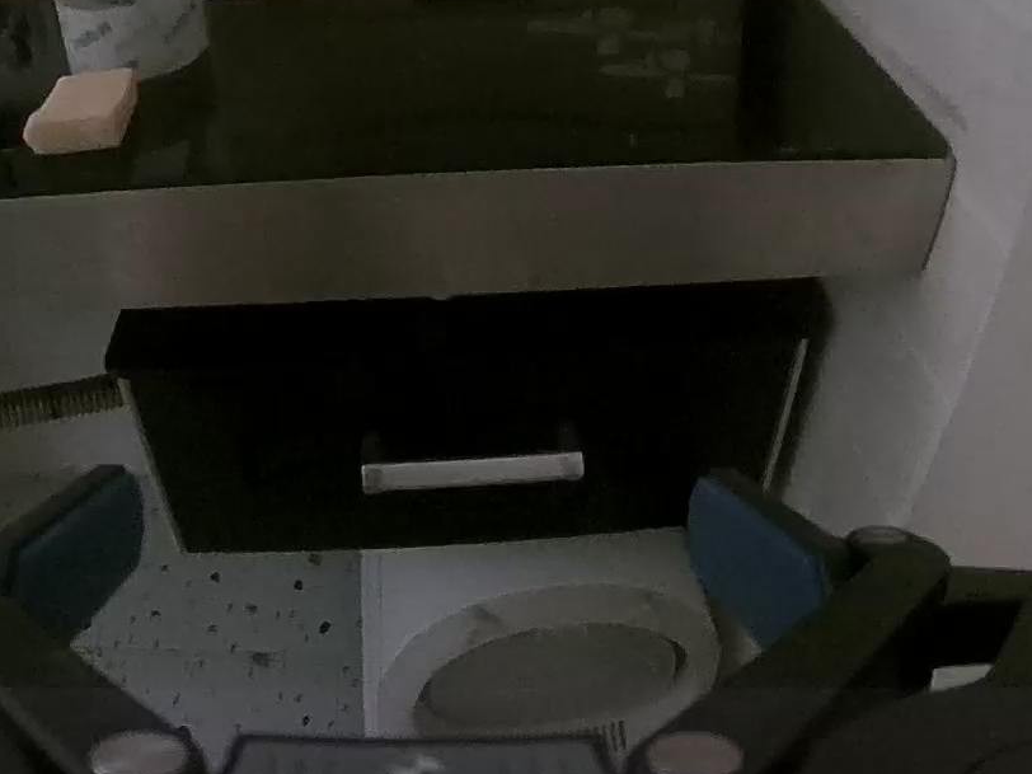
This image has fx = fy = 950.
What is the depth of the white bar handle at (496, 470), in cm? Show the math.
Actual size: about 14.2 cm
Edges: (361, 479), (584, 465)
Size in pixels = sqrt((584 - 361)^2 + (479 - 465)^2) = 223 px
Distance = focal length * actual size / size in pixels = 950 * 14.2 / 223 = 60.5 cm
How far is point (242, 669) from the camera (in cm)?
100.6
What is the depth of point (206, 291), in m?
0.445
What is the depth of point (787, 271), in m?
0.450
